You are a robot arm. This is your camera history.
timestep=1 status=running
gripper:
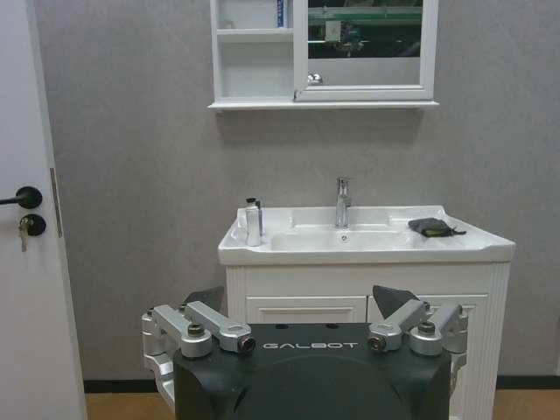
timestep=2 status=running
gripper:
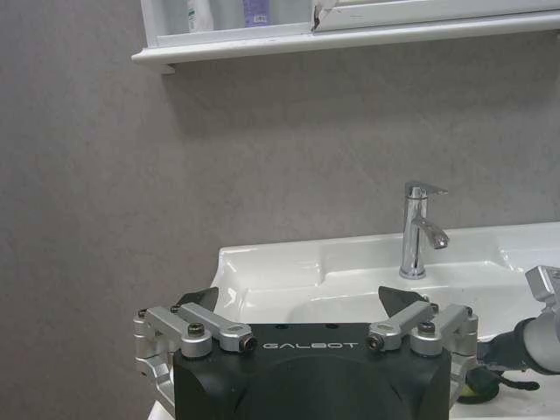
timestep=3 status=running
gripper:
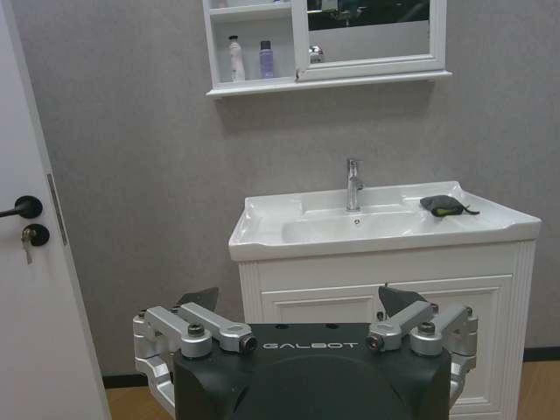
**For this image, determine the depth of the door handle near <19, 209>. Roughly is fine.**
73 cm

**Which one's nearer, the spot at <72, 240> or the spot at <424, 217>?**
the spot at <424, 217>

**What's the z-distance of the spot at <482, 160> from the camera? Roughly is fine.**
128 cm

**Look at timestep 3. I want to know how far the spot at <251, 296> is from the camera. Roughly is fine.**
91 cm

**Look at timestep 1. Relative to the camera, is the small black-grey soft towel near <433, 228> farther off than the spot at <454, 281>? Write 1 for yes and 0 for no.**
1

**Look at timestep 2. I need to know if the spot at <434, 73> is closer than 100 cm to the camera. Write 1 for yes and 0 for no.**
1

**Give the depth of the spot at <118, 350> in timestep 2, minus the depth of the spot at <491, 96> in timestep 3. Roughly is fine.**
-40 cm

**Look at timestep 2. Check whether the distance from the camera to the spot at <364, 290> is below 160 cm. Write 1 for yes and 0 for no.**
1

